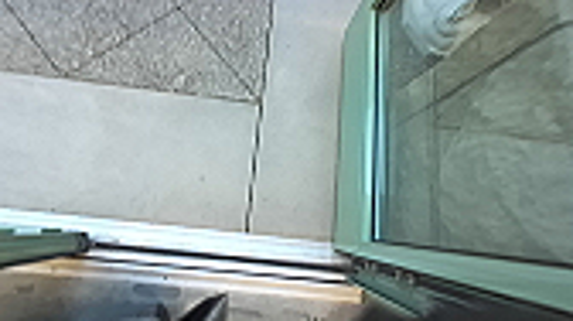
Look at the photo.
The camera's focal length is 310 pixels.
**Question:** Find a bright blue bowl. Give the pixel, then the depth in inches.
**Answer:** no bright blue bowl in view

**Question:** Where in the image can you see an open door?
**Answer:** x=353, y=155

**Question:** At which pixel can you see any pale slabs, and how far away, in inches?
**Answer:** x=138, y=155, 41 inches

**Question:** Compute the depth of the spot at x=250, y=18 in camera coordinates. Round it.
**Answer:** 47 inches

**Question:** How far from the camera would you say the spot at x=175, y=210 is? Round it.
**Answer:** 40 inches

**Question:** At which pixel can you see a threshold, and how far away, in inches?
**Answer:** x=172, y=233, 38 inches

